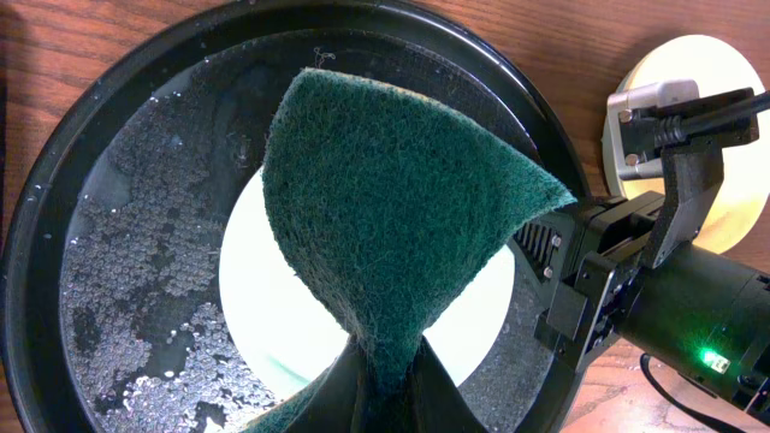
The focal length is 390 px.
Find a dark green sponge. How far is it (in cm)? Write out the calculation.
Position in the image: (402, 193)
Edge pixels: (303, 279), (458, 113)
Size in pixels = sqrt((458 - 303)**2 + (279 - 113)**2) = 227 px
True size ~ 4.9 cm
Distance from the camera = focal length * true size / size in pixels = 390 * 4.9 / 227 = 8.4 cm
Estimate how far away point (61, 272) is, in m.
0.20
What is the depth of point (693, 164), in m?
0.16
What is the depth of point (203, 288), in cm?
22.3
